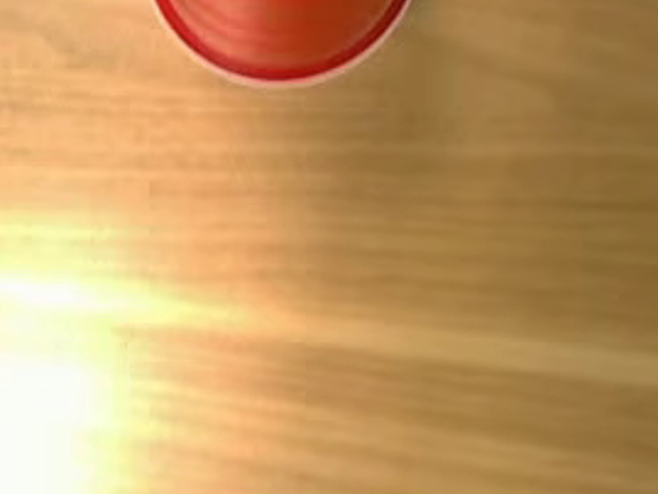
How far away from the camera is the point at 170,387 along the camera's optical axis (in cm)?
33.7

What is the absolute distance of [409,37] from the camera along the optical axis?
1.119 feet

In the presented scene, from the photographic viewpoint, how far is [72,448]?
334 millimetres

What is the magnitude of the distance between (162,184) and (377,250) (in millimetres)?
79

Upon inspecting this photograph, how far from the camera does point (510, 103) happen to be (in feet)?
1.13

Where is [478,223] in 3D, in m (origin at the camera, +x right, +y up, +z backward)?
(0.050, 0.008, -0.344)

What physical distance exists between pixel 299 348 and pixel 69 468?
0.09 meters

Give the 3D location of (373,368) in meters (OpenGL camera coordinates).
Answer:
(0.014, -0.043, -0.342)

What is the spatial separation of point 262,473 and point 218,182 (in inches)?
4.12

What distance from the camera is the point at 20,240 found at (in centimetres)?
33.2

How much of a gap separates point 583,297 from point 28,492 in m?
0.21

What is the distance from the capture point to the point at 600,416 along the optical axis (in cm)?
34.7

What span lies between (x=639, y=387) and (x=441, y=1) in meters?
0.15

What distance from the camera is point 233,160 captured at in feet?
1.11

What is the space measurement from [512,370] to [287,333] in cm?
7.8

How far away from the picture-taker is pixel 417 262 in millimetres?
342

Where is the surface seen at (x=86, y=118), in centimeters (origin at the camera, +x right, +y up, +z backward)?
(-8.6, 4.6, -33.3)

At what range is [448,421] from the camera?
344mm
